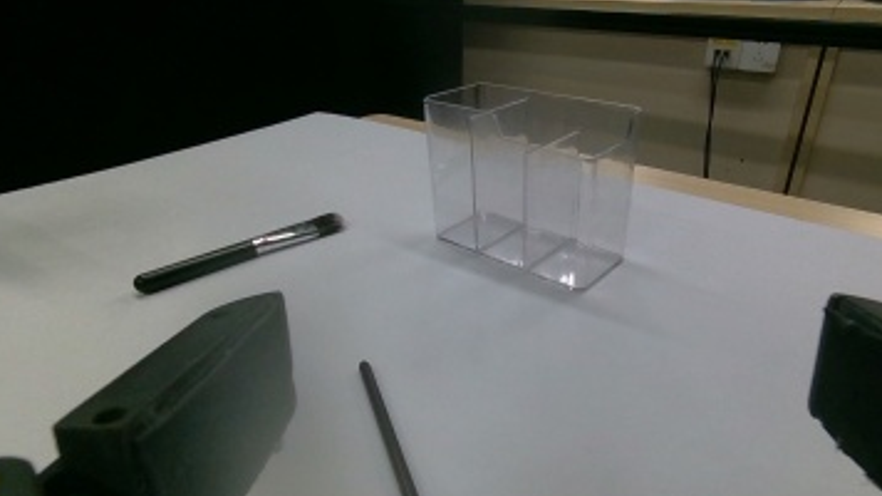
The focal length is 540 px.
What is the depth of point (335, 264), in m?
0.36
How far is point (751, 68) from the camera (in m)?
1.33
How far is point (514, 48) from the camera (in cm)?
164.3
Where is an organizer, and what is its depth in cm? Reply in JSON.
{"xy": [533, 150], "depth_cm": 30.3}
